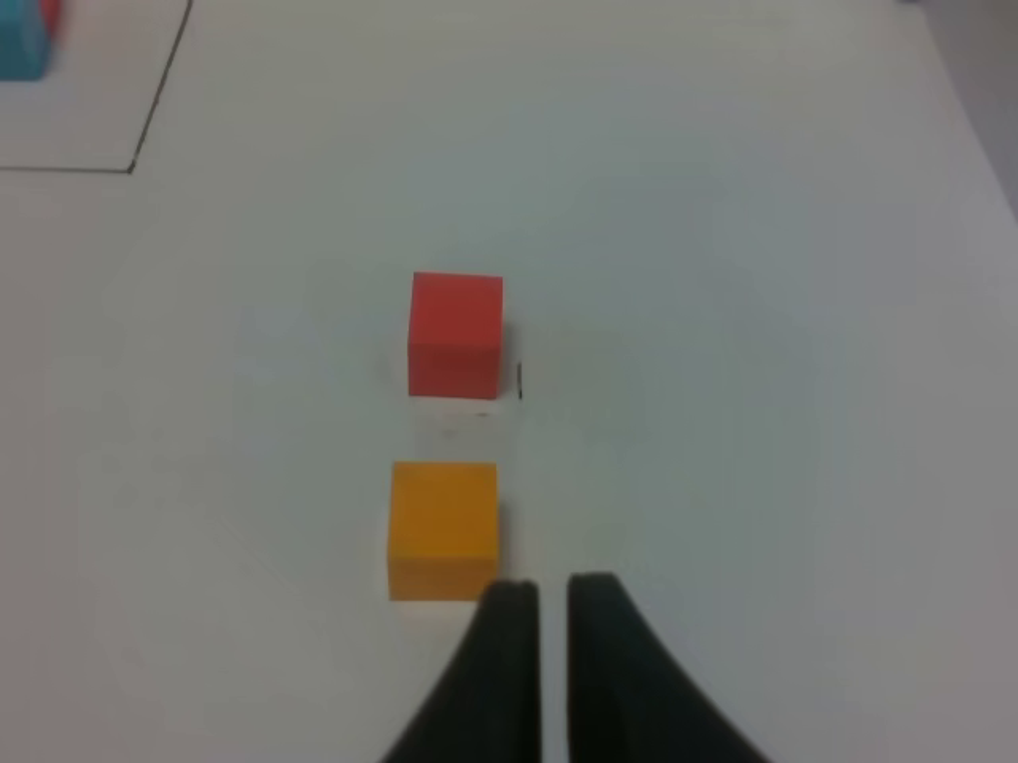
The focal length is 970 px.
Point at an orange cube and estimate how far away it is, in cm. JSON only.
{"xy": [444, 530], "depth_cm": 35.4}
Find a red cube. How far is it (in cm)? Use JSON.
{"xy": [457, 331], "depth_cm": 41.1}
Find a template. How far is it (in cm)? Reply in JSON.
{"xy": [21, 50], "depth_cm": 53.2}
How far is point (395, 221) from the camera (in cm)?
50.6
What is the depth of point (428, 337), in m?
0.409
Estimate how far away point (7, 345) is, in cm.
43.7
